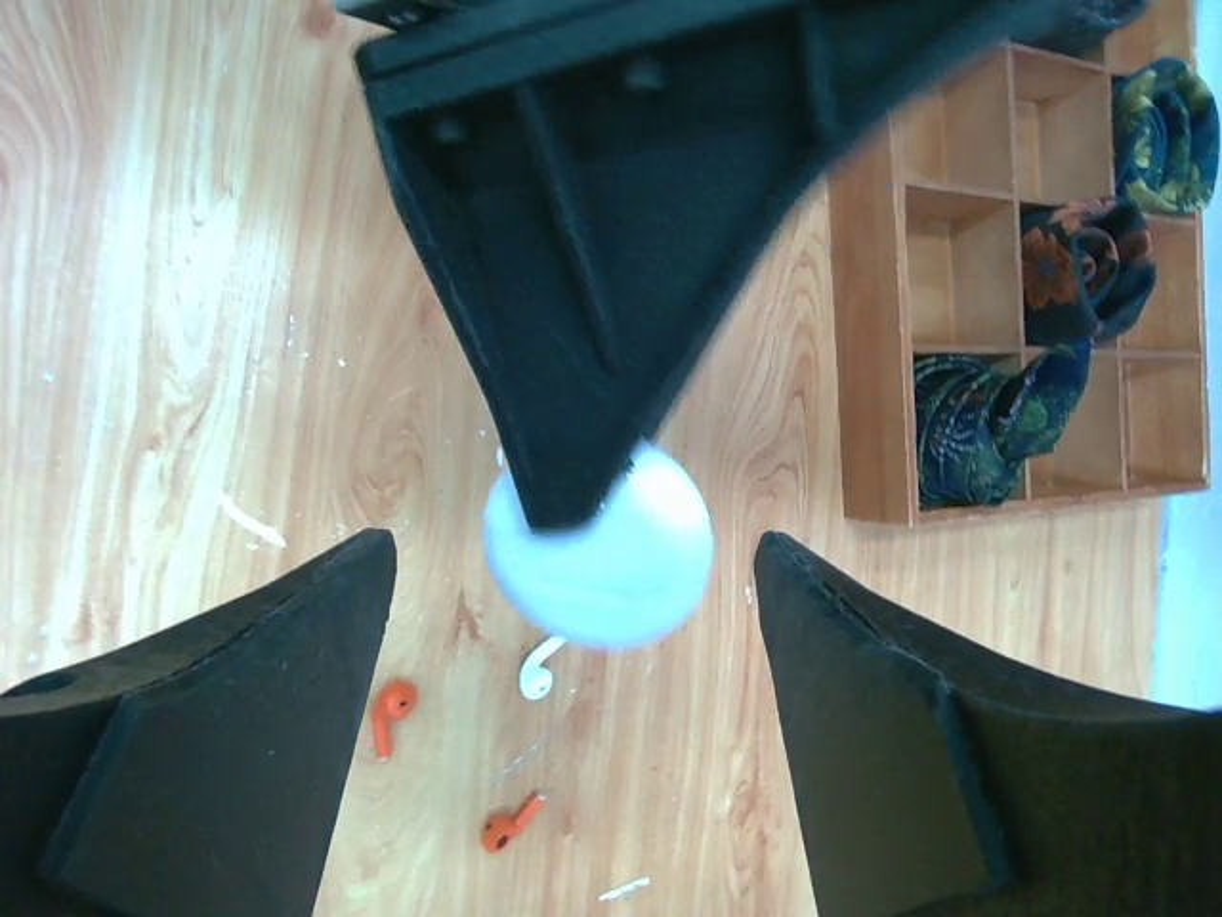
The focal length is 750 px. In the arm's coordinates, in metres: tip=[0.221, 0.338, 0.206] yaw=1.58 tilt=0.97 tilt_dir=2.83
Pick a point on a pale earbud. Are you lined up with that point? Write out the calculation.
Pale earbud: at (537, 679)
Where the gripper would land, going straight down: (573, 551)
Gap right in the image ≈ 0.058 m (measured in the arm's xy plane; from this camera angle, the point appears left of the landing spot)
Gap up in the image ≈ -0.076 m
Image right, in the arm's axes = (cos(yaw), sin(yaw)) = (cos(1.58), sin(1.58)) = (-0.009, 1.000)
Image up, in the arm's axes = (-sin(yaw), cos(yaw)) = (-1.000, -0.009)
Move = gap right × image right + gap up × image up = 0.058 × (-0.009, 1.000) + (-0.076) × (-1.000, -0.009) = (0.075, 0.059) m
Goal = tip + move = (0.221, 0.338) + (0.075, 0.059) = (0.296, 0.397) m
Distance to move = √(0.075² + 0.059²) = 0.095 m
Lined up (within 0.02 m)? 0.095 ≥ 0.02, so no
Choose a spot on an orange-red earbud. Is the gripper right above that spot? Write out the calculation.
Orange-red earbud: at (396, 702)
Where the gripper would land, going straight down: (573, 551)
Gap right in the image ≈ -0.006 m
Gap up in the image ≈ -0.078 m
Image right, in the arm's axes = (cos(yaw), sin(yaw)) = (cos(1.58), sin(1.58)) = (-0.009, 1.000)
Image up, in the arm's axes = (-sin(yaw), cos(yaw)) = (-1.000, -0.009)
Move = gap right × image right + gap up × image up = -0.006 × (-0.009, 1.000) + (-0.078) × (-1.000, -0.009) = (0.078, -0.005) m
Goal = tip + move = (0.221, 0.338) + (0.078, -0.005) = (0.299, 0.333) m
Distance to move = √(0.078² + (-0.005)²) = 0.078 m
Lined up (within 0.02 m)? 0.078 ≥ 0.02, so no
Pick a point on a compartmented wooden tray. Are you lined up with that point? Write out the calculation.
Compartmented wooden tray: at (1012, 134)
Where the gripper would land, going straight down: (573, 551)
Gap right in the image ≈ 0.312 m
Gap up in the image ≈ 0.204 m
Image right, in the arm's axes = (cos(yaw), sin(yaw)) = (cos(1.58), sin(1.58)) = (-0.009, 1.000)
Image up, in the arm's axes = (-sin(yaw), cos(yaw)) = (-1.000, -0.009)
Move = gap right × image right + gap up × image up = 0.312 × (-0.009, 1.000) + 0.204 × (-1.000, -0.009) = (-0.207, 0.310) m
Goal = tip + move = (0.221, 0.338) + (-0.207, 0.310) = (0.014, 0.648) m
Distance to move = √((-0.207)² + 0.310²) = 0.373 m
Lined up (within 0.02 m)? 0.373 ≥ 0.02, so no
